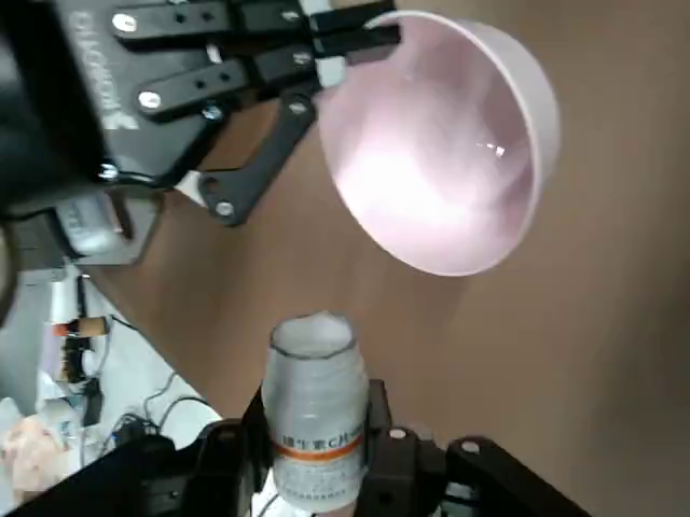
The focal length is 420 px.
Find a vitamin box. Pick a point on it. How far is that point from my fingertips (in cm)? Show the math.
Where the fingertips would meet: pixel (324, 399), depth ~ 15.6 cm
Vitamin box: pixel (314, 415), depth ~ 11.9 cm
Ahead = object depth - fingertip depth = 11.9 - 15.6 = -3.7 cm
Right of the fingertips ~ -0.1 cm
Down from the fingertips ~ -0.8 cm
Straight-line distance = sqrt(ahead**2 + right**2 + down**2) = sqrt((-3.7)**2 + (-0.1)**2 + (-0.8)**2) = 3.8 cm
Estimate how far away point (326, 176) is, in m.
0.500
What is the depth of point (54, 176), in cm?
13.6
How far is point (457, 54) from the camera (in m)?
0.178
